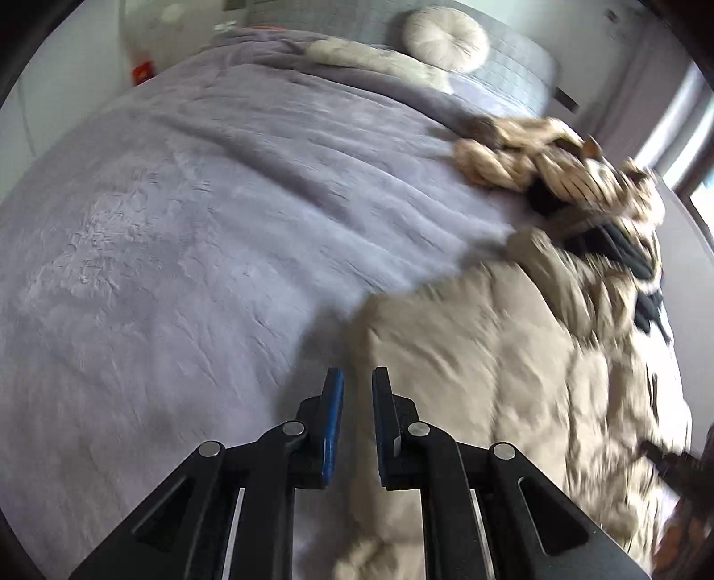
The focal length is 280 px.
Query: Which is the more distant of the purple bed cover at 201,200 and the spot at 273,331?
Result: The purple bed cover at 201,200 is the more distant one.
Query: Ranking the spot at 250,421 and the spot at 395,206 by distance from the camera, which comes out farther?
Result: The farther one is the spot at 395,206.
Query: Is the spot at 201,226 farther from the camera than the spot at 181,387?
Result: yes
